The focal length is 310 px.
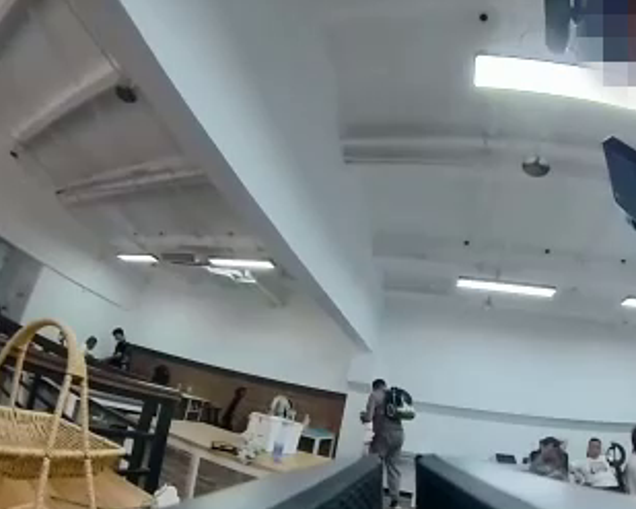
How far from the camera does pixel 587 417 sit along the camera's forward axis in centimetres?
302.8

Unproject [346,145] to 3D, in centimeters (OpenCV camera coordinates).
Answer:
(26.1, -109.7, 311.2)

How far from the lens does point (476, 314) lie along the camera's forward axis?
14.395 ft

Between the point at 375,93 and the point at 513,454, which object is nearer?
the point at 375,93

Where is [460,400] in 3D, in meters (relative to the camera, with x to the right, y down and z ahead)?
(2.004, 2.109, 3.840)

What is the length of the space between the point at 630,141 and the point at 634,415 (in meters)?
4.094

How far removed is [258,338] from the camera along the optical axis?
548.1 centimetres

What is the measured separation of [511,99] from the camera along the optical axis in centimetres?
221.8

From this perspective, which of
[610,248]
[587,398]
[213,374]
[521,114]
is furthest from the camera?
[213,374]

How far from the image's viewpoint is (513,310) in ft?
13.830

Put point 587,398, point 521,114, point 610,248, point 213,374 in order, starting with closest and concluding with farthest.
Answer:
point 521,114
point 610,248
point 587,398
point 213,374

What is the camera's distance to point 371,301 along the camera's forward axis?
4479mm

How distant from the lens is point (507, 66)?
4.538 ft

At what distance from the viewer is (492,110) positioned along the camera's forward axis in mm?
2372

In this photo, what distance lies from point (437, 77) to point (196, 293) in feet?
18.754

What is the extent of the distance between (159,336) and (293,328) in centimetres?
293.0

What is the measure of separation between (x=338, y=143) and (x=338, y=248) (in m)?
1.058

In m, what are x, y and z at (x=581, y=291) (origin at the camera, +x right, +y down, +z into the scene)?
(3.939, 0.439, 3.624)

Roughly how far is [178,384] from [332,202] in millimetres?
4770

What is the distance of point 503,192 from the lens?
2915 mm

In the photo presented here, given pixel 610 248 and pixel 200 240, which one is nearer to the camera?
pixel 610 248

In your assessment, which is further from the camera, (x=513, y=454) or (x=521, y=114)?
(x=513, y=454)

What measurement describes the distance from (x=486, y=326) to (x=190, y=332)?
5405 millimetres
